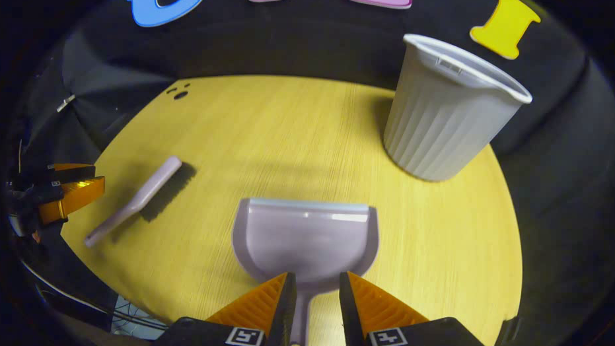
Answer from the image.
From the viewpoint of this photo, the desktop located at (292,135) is 48.1 cm away.
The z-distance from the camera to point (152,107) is 62.5 cm.
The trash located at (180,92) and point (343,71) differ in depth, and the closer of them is point (343,71).
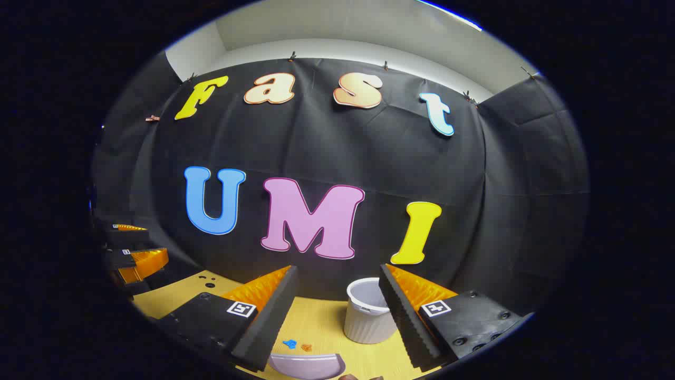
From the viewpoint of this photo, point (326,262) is 58.8 cm away.
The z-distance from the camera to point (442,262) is 61.0 cm.
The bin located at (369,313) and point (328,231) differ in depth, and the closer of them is the bin located at (369,313).
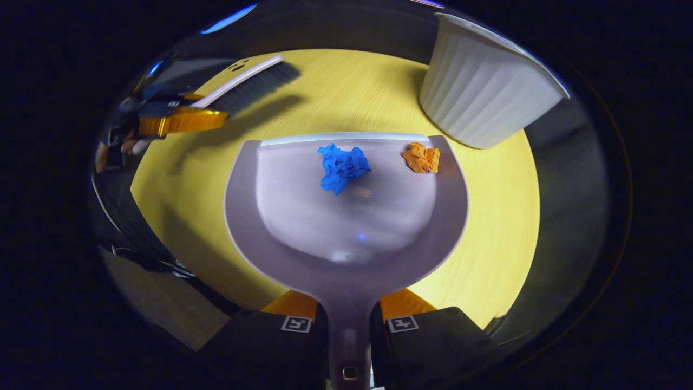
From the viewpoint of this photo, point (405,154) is 16.5 cm away.
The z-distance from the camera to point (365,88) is 27.4 cm.
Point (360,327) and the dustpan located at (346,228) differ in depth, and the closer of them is point (360,327).
